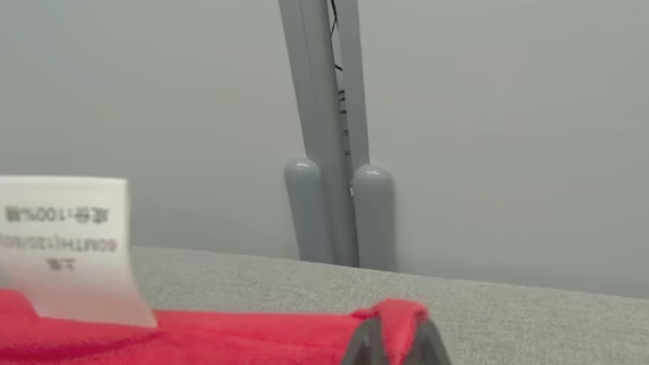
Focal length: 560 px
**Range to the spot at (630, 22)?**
411 millimeters.

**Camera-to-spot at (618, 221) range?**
494 millimeters.

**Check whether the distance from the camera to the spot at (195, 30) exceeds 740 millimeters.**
No.

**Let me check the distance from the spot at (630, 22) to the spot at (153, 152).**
458 millimeters.

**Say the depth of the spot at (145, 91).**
579 millimeters.

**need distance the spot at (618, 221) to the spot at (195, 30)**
414 millimeters.

